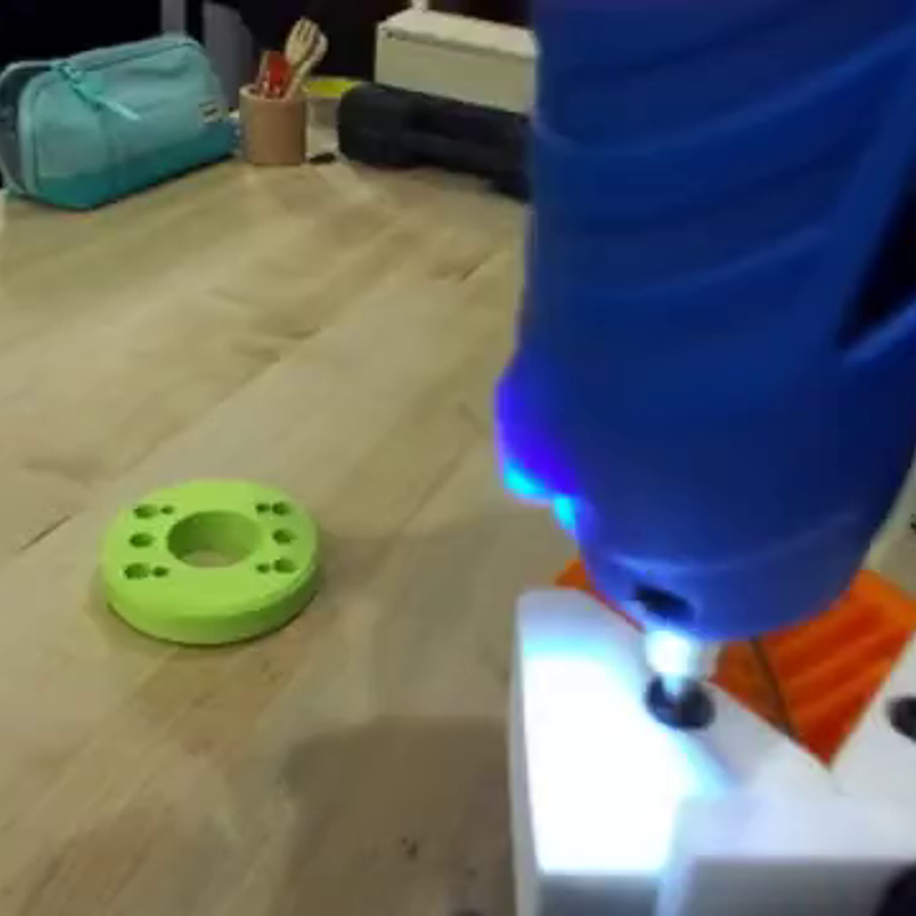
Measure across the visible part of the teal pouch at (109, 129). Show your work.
Real size ≈ 11.6 cm
Opposite edges: (95, 51), (122, 194)
Size in pixels = √((122 - 95)² + (194 - 51)²) = 146 px
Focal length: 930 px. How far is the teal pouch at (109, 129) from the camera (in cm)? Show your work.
Distance = focal length · real size / size in pixels = 930 · 11.6 / 146 = 73.9 cm
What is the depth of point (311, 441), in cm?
49.3
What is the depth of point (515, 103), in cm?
87.6
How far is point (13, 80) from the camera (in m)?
0.71
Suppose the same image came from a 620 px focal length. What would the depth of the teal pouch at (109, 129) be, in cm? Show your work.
Distance = focal length · real size / size in pixels = 620 · 11.6 / 146 = 49.3 cm
